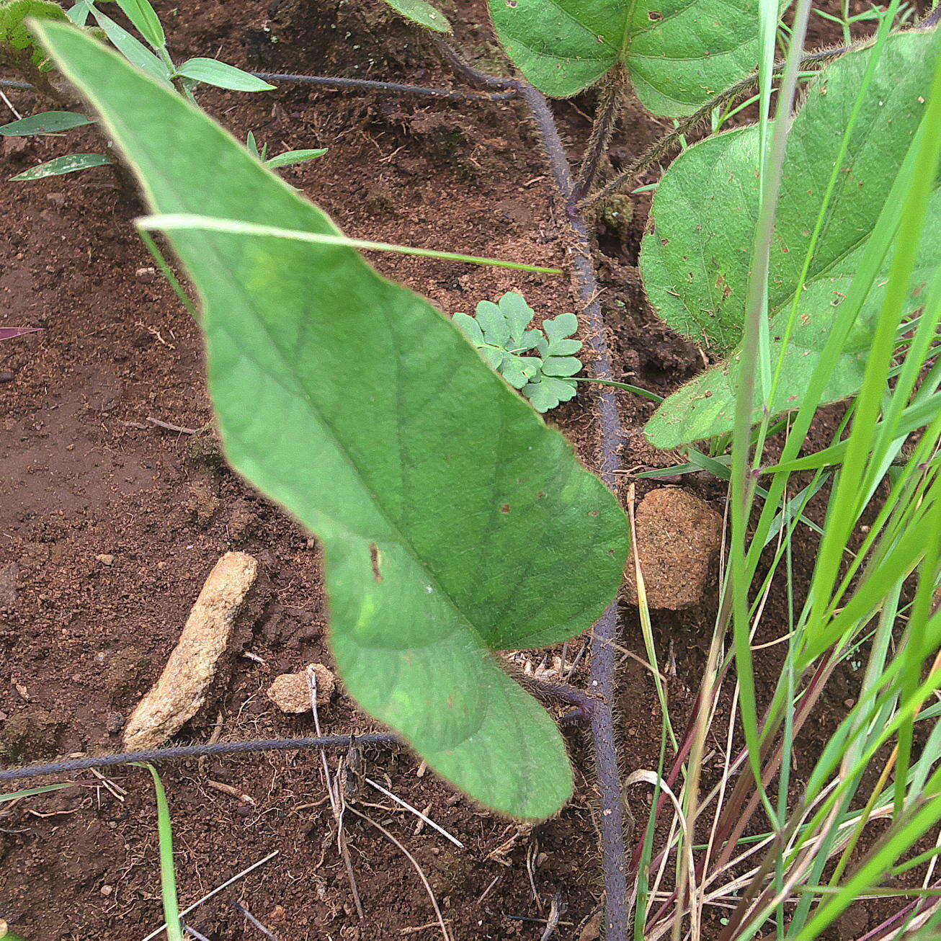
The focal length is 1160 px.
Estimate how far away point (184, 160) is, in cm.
12.0
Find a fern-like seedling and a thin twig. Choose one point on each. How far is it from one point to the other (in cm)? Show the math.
Fern-like seedling: pixel (519, 341), depth ≈ 21.6 cm
Thin twig: pixel (335, 800), depth ≈ 18.8 cm
Offset across the image ≈ 8.3 cm
Depth offset = 21.6 - 18.8 = 2.8 cm
Straight-line distance = sqrt(offset across the image^2 + depth offset^2) = sqrt(8.3^2 + 2.8^2) = 8.8 cm
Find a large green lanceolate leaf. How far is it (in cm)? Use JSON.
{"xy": [382, 451], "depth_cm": 14.0}
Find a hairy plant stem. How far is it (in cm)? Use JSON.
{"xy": [600, 134], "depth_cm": 22.7}
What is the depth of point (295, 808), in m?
0.188
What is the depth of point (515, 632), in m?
0.164
